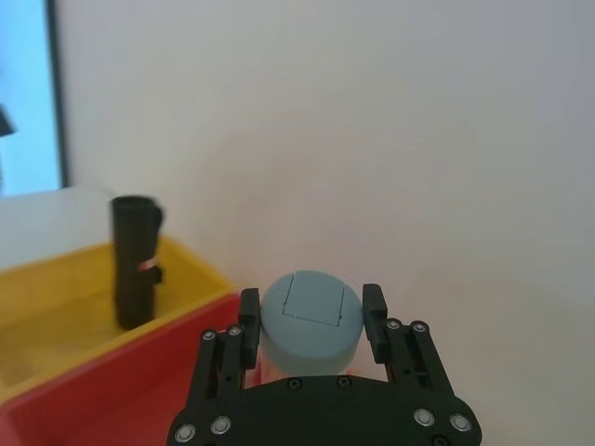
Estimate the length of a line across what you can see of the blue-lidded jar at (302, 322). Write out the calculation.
Real span ≈ 4.4 cm
Edge pixels: (262, 324), (363, 321)
Span in pixels = √((363 − 262)² + (324 − 321)²) = 101 px
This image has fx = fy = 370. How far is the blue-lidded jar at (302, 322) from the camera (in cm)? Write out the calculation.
Depth = focal length × real span ÷ span in pixels = 370 × 4.4 ÷ 101 = 16.1 cm
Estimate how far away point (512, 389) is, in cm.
30.6
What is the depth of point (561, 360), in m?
0.27
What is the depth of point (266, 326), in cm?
16.0
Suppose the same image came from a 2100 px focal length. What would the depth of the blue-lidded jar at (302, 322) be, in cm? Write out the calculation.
Depth = focal length × real span ÷ span in pixels = 2100 × 4.4 ÷ 101 = 91.5 cm
